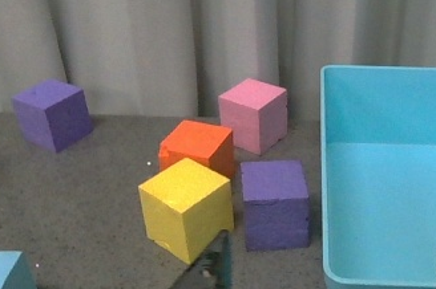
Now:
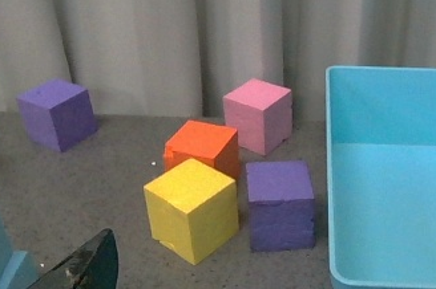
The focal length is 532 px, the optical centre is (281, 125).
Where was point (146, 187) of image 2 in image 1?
[141, 187]
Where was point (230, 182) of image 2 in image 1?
[225, 181]
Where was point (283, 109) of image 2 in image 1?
[278, 108]
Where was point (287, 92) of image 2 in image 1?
[282, 91]
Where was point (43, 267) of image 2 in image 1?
[38, 267]
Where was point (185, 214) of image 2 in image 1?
[180, 213]
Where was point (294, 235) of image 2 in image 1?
[289, 234]
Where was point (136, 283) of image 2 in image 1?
[131, 282]
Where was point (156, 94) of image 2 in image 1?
[151, 94]
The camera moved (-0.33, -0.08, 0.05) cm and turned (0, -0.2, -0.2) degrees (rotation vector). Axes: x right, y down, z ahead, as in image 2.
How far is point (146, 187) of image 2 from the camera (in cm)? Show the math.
Match in image 1: (141, 187)
Lens distortion: small
With the camera's turn undone = (141, 187) rotated by (0, 0.2, 0.2) degrees = (143, 186)
Disparity in x = 143 − 146 = -3 px, too small to triangulate
Depth ≈ 46.8 cm
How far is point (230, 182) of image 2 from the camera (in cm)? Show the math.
Match in image 1: (225, 181)
Lens distortion: small
With the camera's turn undone = (225, 181) rotated by (0, 0.2, 0.2) degrees = (227, 181)
Disparity in x = 227 − 230 = -3 px, too small to triangulate
Depth ≈ 47.6 cm
